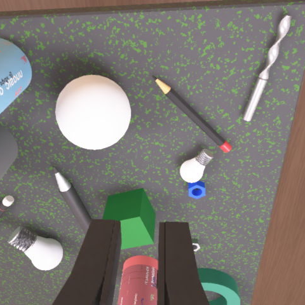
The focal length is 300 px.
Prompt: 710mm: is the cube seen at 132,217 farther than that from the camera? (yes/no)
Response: no

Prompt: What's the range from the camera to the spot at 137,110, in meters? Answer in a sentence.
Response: The depth of the spot at 137,110 is 0.308m.

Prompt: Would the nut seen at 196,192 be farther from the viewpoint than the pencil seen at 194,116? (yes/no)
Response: yes

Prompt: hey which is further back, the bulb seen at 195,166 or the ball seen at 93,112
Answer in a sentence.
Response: Between the bulb seen at 195,166 and the ball seen at 93,112, the one lying at greater depth is the bulb.

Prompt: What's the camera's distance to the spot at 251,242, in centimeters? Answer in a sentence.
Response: Measured from the camera, the spot at 251,242 is 41.5cm away.

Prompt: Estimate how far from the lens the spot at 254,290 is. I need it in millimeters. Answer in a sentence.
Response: The camera sees the spot at 254,290 at a depth of 1801mm.

